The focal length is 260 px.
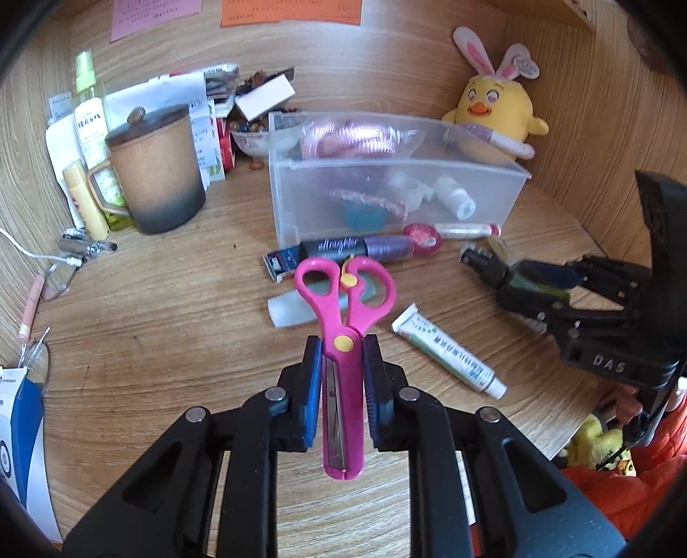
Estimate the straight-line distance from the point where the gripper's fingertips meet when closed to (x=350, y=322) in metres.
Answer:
0.01

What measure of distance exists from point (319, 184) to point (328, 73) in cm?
29.4

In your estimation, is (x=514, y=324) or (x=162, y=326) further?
(x=514, y=324)

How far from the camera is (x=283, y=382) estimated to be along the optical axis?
8.8 cm

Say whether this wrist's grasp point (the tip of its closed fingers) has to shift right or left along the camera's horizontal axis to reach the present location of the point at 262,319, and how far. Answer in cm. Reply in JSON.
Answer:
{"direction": "left", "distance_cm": 5.3}

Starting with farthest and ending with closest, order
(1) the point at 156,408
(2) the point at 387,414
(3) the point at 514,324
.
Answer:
(3) the point at 514,324 → (1) the point at 156,408 → (2) the point at 387,414

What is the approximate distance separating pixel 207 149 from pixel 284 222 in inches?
6.88

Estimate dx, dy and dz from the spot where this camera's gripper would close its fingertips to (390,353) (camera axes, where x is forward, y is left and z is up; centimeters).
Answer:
(2.6, -2.9, -1.2)

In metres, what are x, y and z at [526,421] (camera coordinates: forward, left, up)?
(0.121, -0.119, -0.093)

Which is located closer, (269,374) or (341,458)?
(341,458)

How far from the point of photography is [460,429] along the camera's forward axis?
64 millimetres

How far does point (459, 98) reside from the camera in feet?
1.33

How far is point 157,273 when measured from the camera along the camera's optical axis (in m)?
0.18

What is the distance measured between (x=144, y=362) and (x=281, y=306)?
0.346 feet

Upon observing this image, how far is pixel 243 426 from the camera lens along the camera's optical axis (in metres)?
0.06

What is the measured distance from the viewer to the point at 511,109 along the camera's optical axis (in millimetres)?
295

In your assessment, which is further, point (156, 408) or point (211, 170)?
point (211, 170)

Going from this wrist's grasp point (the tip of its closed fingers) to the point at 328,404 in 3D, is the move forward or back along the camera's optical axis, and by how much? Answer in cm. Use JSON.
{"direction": "back", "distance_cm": 3.1}

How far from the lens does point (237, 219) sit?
238mm

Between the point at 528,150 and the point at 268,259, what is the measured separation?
0.42 m

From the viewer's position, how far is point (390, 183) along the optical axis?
0.627 ft

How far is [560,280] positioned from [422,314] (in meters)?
0.12

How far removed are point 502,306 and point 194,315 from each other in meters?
0.22

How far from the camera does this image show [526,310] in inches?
5.55

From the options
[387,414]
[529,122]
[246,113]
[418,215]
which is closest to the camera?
[387,414]

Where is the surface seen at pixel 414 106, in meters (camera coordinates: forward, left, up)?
(0.403, -0.132, 0.317)

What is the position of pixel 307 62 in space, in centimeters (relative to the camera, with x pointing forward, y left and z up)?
(29.9, 5.4, 32.6)
